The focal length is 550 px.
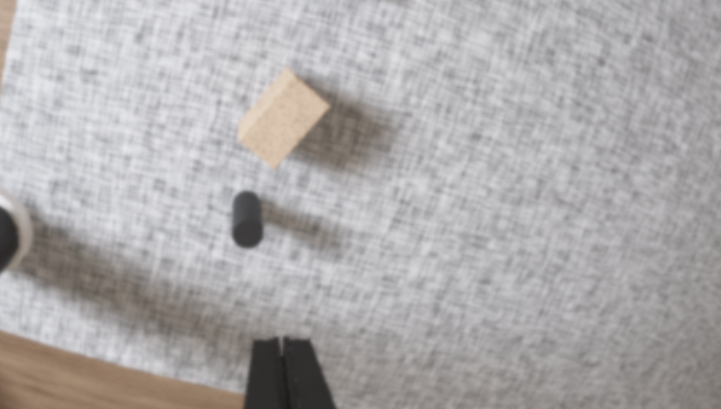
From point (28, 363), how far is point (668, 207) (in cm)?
167.3

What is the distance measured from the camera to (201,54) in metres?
0.446

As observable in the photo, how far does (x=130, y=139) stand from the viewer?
456mm

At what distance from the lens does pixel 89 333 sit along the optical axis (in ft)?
1.678

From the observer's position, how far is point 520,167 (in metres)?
0.547

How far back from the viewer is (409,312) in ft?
1.894

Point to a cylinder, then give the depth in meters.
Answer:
(246, 220), 0.426 meters

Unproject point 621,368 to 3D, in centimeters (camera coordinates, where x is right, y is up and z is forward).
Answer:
(37.2, -22.6, 68.9)

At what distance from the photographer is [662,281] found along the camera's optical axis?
0.652m

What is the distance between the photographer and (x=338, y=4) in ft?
1.498

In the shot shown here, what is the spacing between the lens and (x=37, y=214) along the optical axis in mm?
458

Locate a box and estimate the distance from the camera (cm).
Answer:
[281,118], 40.9 cm

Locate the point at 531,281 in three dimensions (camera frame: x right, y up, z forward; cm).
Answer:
(19.5, -8.7, 59.9)
